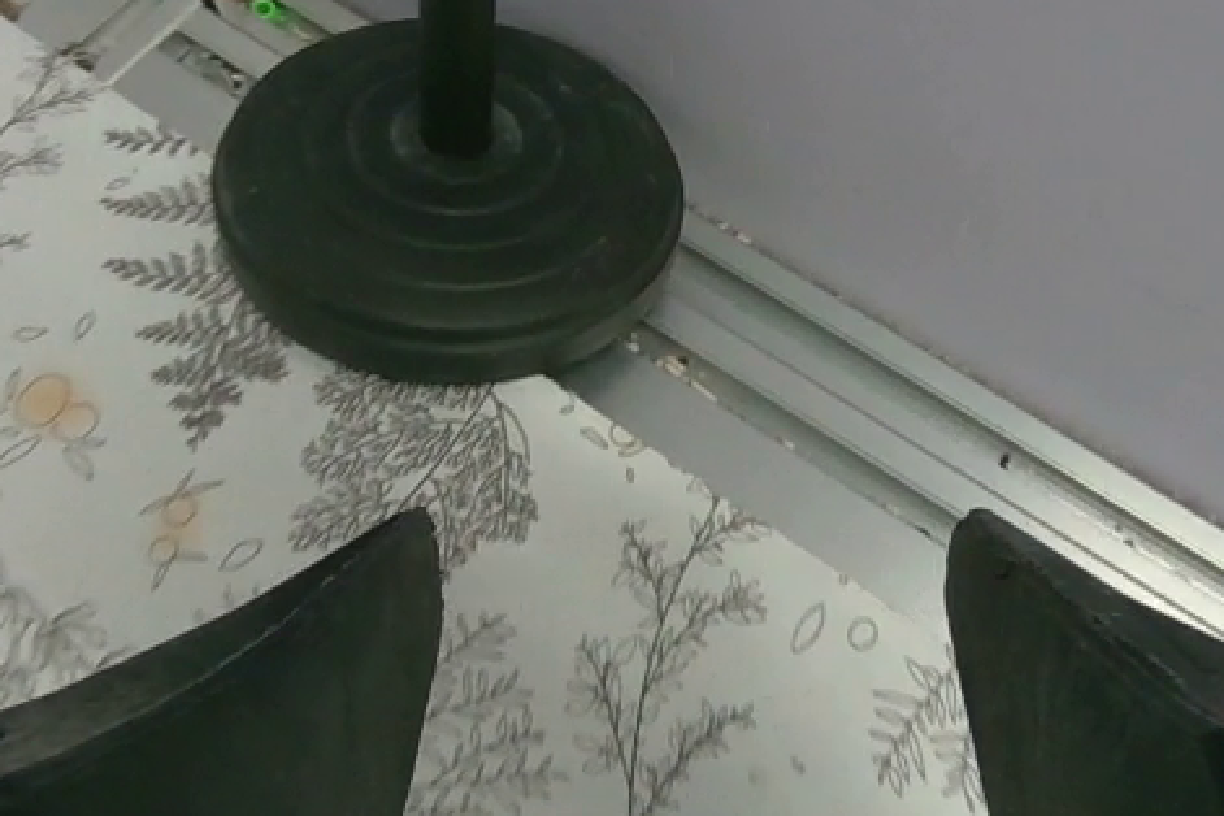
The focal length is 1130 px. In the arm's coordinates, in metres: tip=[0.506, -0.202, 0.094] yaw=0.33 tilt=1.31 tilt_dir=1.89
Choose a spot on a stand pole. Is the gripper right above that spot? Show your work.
Stand pole: at (453, 87)
Spot straight below the gripper: (687, 672)
Gap right in the image ~ -0.051 m
Gap up in the image ~ 0.119 m
Image right, in the arm's axes = (cos(yaw), sin(yaw)) = (cos(0.33), sin(0.33)) = (0.946, 0.324)
Image up, in the arm's axes = (-sin(yaw), cos(yaw)) = (-0.324, 0.946)
Move = gap right * image right + gap up * image up = -0.051 * (0.946, 0.324) + 0.119 * (-0.324, 0.946) = (-0.087, 0.096) m
New position = tip + move = (0.506, -0.202) + (-0.087, 0.096) = (0.419, -0.106) m
Length of the move = sqrt((-0.087)**2 + 0.096**2) = 0.130 m
Lined up (within 0.02 m)? 0.130 >= 0.02, so no
